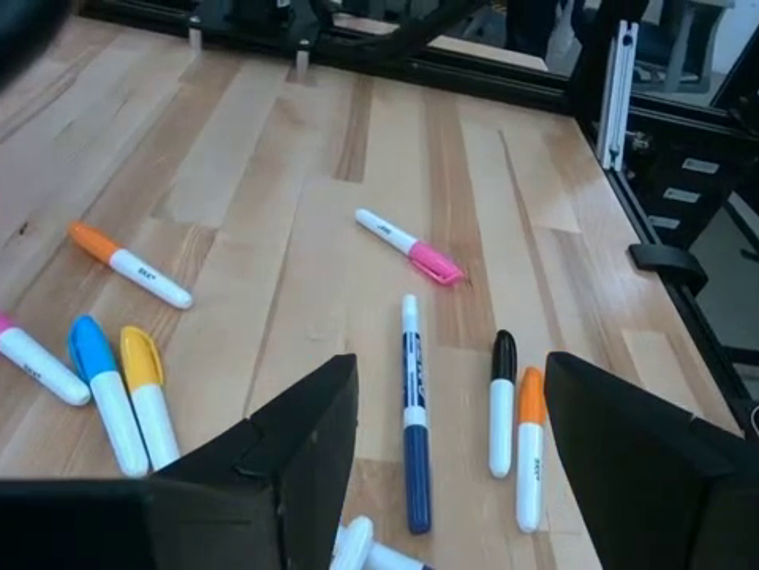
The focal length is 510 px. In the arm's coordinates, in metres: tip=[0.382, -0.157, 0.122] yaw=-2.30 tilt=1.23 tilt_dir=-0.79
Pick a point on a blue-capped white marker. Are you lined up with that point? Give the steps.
Blue-capped white marker: at (92, 355)
Going straight down, the gripper lands: below the image
Error right in the image: about -0.136 m
Error up in the image: about 0.085 m
Image right, in the arm's axes = (cos(yaw), sin(yaw)) = (cos(-2.30), sin(-2.30)) = (-0.666, -0.746)
Image up, in the arm's axes = (-sin(yaw), cos(yaw)) = (0.746, -0.666)
Move = error right * image right + error up * image up = -0.136 * (-0.666, -0.746) + 0.085 * (0.746, -0.666) = (0.154, 0.045) m
Target = tip + move = (0.382, -0.157) + (0.154, 0.045) = (0.536, -0.112) m
Length of the move = sqrt(0.154^2 + 0.045^2) = 0.160 m
Lined up (within 0.02 m)? 0.160 >= 0.02, so no
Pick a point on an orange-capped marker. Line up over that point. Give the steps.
Orange-capped marker: at (92, 239)
Going straight down, the gripper lands: below the image
Error right in the image: about -0.169 m
Error up in the image: about 0.160 m
Image right, in the arm's axes = (cos(yaw), sin(yaw)) = (cos(-2.30), sin(-2.30)) = (-0.666, -0.746)
Image up, in the arm's axes = (-sin(yaw), cos(yaw)) = (0.746, -0.666)
Move = error right * image right + error up * image up = -0.169 * (-0.666, -0.746) + 0.160 * (0.746, -0.666) = (0.232, 0.020) m
Target = tip + move = (0.382, -0.157) + (0.232, 0.020) = (0.614, -0.137) m
Length of the move = sqrt(0.232^2 + 0.020^2) = 0.233 m
Lined up to begin with (within 0.02 m)? 0.233 >= 0.02, so no
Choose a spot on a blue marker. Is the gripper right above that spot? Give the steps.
Blue marker: at (415, 412)
Going straight down, the gripper lands: below the image
Error right in the image: about 0.012 m
Error up in the image: about 0.078 m
Image right, in the arm's axes = (cos(yaw), sin(yaw)) = (cos(-2.30), sin(-2.30)) = (-0.666, -0.746)
Image up, in the arm's axes = (-sin(yaw), cos(yaw)) = (0.746, -0.666)
Move = error right * image right + error up * image up = 0.012 * (-0.666, -0.746) + 0.078 * (0.746, -0.666) = (0.050, -0.061) m
Target = tip + move = (0.382, -0.157) + (0.050, -0.061) = (0.432, -0.218) m
Length of the move = sqrt(0.050^2 + (-0.061)^2) = 0.079 m
Lined up (within 0.02 m)? 0.079 >= 0.02, so no
